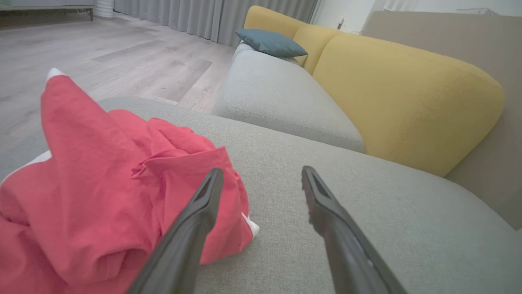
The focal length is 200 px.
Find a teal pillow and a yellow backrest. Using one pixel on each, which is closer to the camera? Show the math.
Teal pillow: at (270, 43), depth ≈ 154.2 cm
Yellow backrest: at (419, 100), depth ≈ 60.5 cm
Depths: 60.5 < 154.2
Answer: yellow backrest
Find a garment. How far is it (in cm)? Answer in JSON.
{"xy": [93, 202], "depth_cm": 14.7}
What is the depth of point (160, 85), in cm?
134.4
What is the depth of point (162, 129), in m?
0.225
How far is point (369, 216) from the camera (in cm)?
31.1
